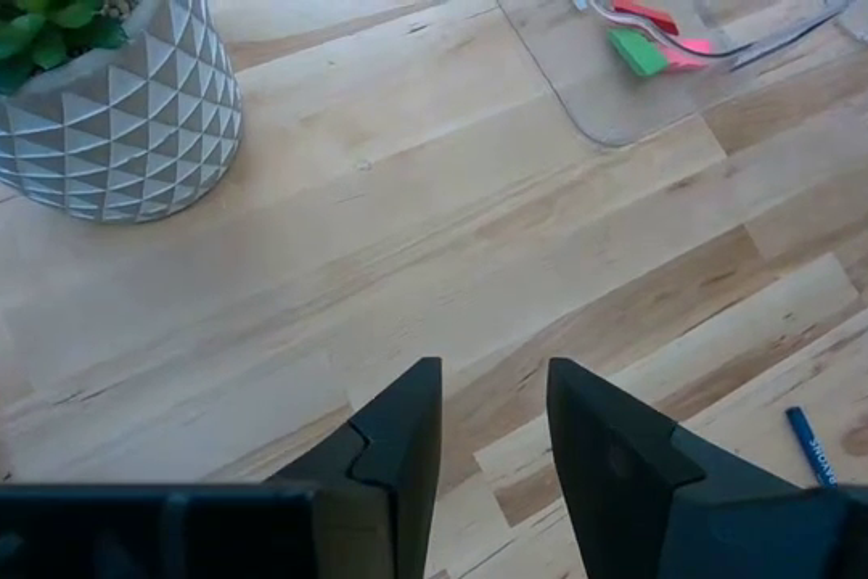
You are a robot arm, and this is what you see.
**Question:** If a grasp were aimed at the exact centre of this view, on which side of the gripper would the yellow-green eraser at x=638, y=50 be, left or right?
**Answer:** right

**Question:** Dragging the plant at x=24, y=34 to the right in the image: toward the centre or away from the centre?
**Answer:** toward the centre

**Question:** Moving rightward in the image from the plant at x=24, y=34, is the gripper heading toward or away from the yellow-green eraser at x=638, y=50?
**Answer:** toward

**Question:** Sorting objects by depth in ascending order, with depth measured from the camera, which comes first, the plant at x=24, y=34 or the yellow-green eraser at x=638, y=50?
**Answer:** the plant

